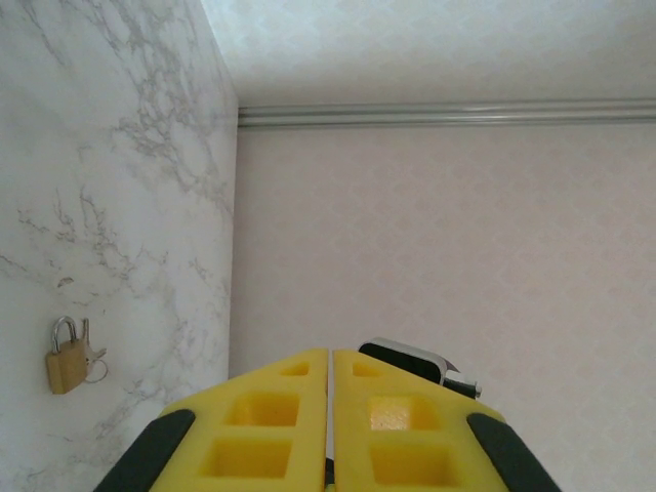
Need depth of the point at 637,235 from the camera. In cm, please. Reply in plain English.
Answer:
Along the camera's viewing axis, the point at 637,235 is 73.5cm out.
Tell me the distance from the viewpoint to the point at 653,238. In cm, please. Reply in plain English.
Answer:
The point at 653,238 is at a depth of 73.3cm.
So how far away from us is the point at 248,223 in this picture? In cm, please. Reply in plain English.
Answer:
The point at 248,223 lies at roughly 74.0cm from the camera.
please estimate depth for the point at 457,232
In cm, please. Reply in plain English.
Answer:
The z-distance from the camera to the point at 457,232 is 73.8cm.
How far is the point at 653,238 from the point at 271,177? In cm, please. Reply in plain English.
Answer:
The actual distance between the point at 653,238 and the point at 271,177 is close to 71.8cm.
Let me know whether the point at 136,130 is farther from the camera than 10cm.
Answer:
yes
